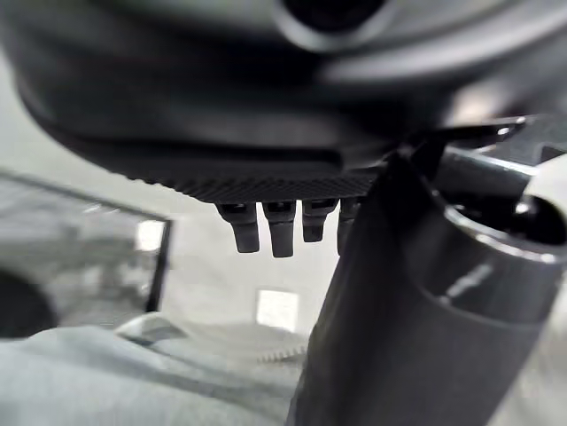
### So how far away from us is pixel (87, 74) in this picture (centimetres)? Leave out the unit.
4.7

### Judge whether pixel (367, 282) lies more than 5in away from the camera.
no

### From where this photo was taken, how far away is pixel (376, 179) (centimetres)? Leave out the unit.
6.8

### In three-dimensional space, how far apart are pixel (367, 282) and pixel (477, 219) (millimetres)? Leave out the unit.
27

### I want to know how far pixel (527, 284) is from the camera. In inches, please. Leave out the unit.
1.9

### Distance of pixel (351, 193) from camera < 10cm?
yes

